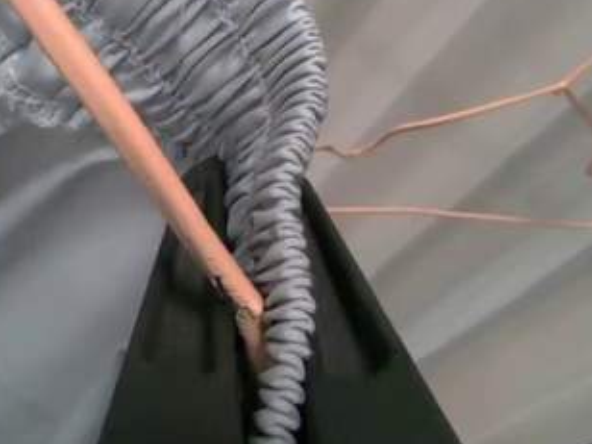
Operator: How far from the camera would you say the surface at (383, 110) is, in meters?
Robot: 1.129
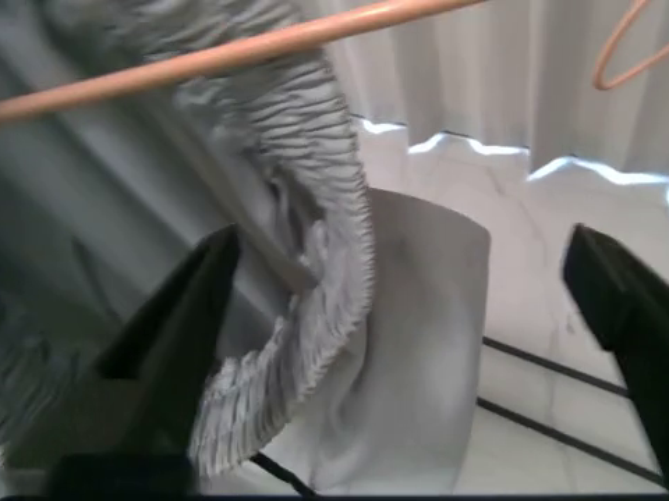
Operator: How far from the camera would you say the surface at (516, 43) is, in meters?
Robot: 1.078
